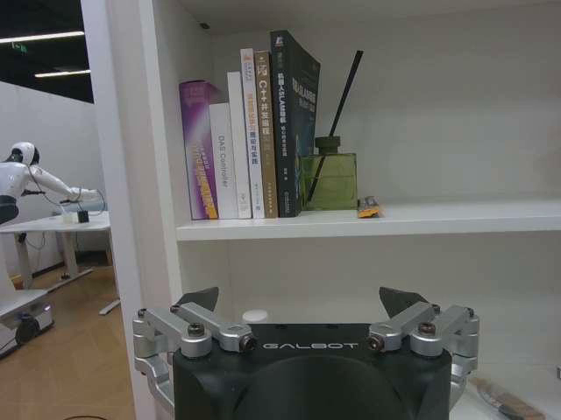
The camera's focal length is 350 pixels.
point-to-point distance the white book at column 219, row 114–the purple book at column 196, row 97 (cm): 4.2
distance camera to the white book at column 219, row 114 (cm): 49.6
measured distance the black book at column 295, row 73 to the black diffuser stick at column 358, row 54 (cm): 11.3
